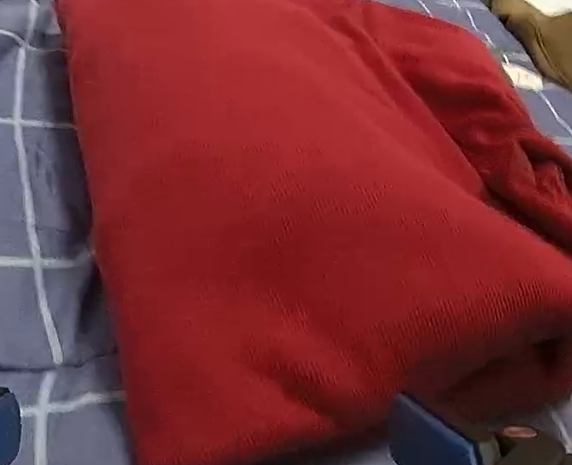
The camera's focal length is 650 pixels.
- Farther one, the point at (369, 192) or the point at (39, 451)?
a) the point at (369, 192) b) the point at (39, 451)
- a)
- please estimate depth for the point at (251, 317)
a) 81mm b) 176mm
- b)
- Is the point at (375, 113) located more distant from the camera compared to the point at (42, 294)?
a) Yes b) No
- a)
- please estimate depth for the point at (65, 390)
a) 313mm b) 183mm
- b)
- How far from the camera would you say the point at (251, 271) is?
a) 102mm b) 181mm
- b)
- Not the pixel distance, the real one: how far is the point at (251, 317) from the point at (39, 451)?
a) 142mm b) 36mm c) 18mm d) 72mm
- d)
